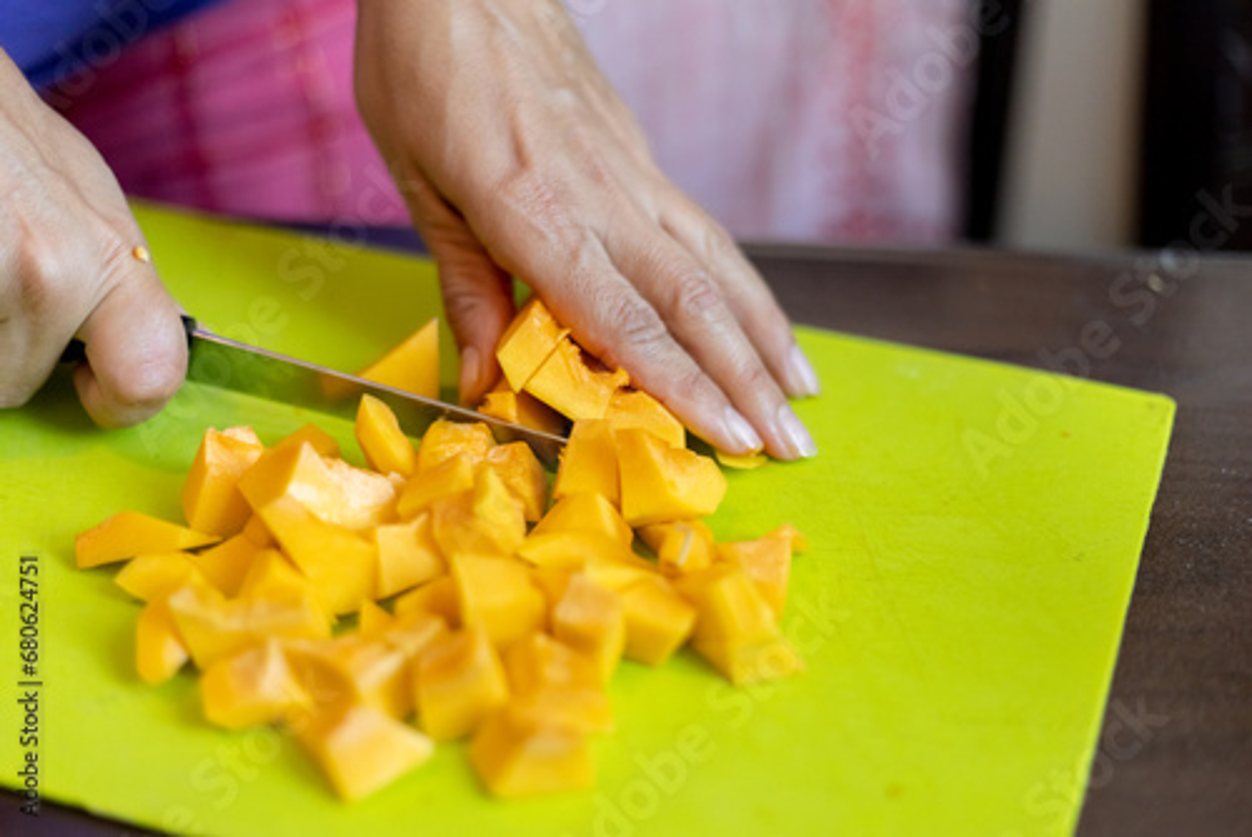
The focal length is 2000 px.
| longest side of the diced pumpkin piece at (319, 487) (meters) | 0.047 |
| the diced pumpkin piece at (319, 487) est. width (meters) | 0.029 |
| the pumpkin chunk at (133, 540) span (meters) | 0.044 |
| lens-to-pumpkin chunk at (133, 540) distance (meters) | 0.611 |
